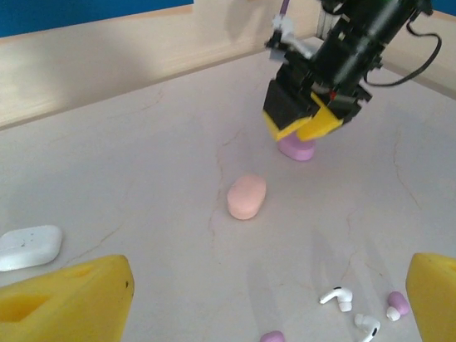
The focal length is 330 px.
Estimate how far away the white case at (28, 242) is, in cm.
34.7
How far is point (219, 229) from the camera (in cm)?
38.0
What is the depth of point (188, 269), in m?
0.34
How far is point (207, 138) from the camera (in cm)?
50.9
